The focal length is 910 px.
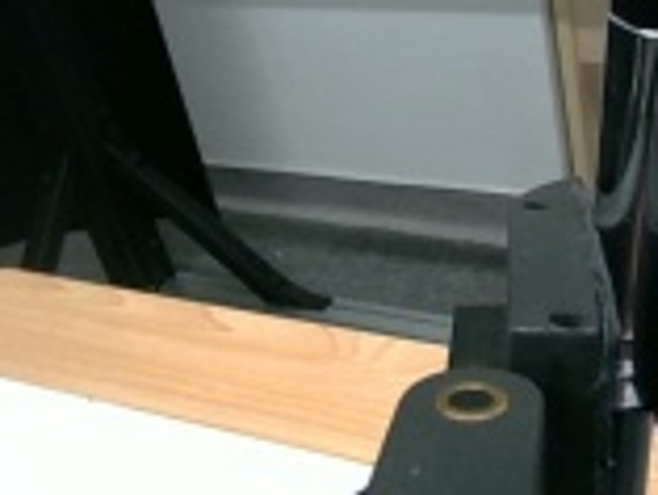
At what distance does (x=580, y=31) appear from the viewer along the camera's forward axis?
134.5 centimetres

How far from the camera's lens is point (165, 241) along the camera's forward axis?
1.764 metres

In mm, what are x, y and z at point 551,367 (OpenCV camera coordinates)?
(19, 10, 76)

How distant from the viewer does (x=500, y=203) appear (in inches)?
62.79

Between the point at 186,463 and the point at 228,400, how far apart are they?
60mm

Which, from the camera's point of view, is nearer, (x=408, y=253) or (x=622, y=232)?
(x=622, y=232)

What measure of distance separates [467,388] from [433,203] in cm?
162.0

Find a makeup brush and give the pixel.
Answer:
(639, 94)

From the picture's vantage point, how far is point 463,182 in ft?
5.323

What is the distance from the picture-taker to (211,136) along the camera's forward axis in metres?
1.869

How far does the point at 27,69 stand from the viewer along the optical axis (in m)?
1.530

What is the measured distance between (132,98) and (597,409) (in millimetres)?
1592

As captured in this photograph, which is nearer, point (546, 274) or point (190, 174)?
point (546, 274)

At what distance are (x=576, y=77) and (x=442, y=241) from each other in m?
0.414

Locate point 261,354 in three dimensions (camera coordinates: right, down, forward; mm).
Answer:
(-32, 56, 504)

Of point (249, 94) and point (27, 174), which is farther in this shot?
point (249, 94)

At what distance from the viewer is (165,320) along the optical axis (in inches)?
21.80

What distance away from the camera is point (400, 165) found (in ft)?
5.493
